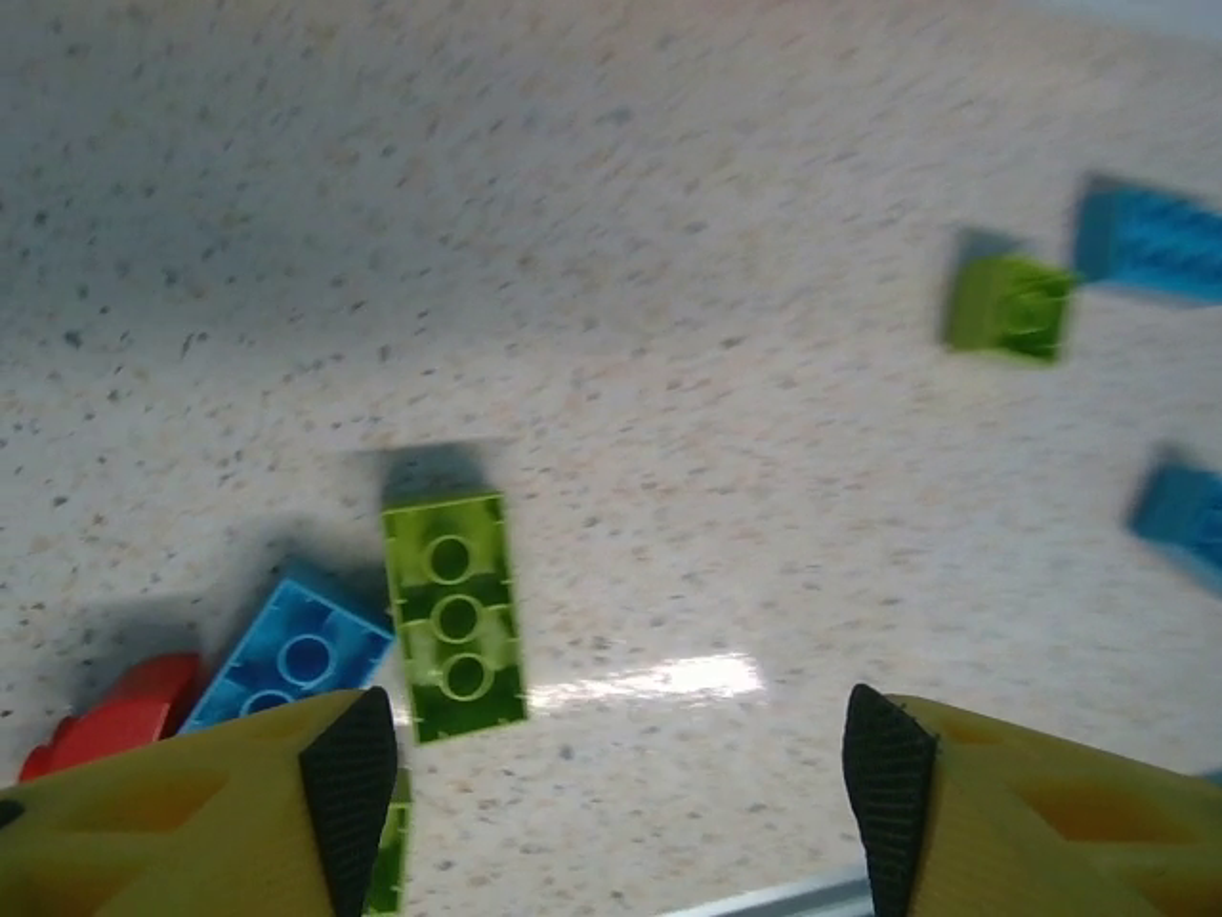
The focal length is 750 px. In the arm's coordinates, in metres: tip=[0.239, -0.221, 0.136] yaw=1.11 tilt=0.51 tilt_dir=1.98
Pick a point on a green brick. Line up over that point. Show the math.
Green brick: at (447, 549)
Spot straight below the gripper: (482, 551)
Gap right in the picture ≈ -0.008 m
Gap up in the picture ≈ 0.000 m
Picture right, in the arm's axes = (cos(yaw), sin(yaw)) = (cos(1.11), sin(1.11)) = (0.445, 0.896)
Picture up, in the arm's axes = (-sin(yaw), cos(yaw)) = (-0.896, 0.445)
Move = gap right · picture right + gap up · picture up = -0.008 · (0.445, 0.896) + 0.000 · (-0.896, 0.445) = (-0.004, -0.007) m
Goal = tip + move = (0.239, -0.221) + (-0.004, -0.007) = (0.235, -0.228) m
Distance to move = √((-0.004)² + (-0.007)²) = 0.008 m
Lined up already (within 0.02 m)? 0.008 < 0.02, so yes
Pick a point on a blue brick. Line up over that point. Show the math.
Blue brick: at (1142, 239)
Spot straight below the gripper: (482, 551)
Gap right in the picture ≈ 0.231 m
Gap up in the picture ≈ 0.096 m
Picture right, in the arm's axes = (cos(yaw), sin(yaw)) = (cos(1.11), sin(1.11)) = (0.445, 0.896)
Picture up, in the arm's axes = (-sin(yaw), cos(yaw)) = (-0.896, 0.445)
Move = gap right · picture right + gap up · picture up = 0.231 · (0.445, 0.896) + 0.096 · (-0.896, 0.445) = (0.017, 0.250) m
Goal = tip + move = (0.239, -0.221) + (0.017, 0.250) = (0.256, 0.029) m
Distance to move = √(0.017² + 0.250²) = 0.251 m
Lined up already (within 0.02 m)? 0.251 ≥ 0.02, so no
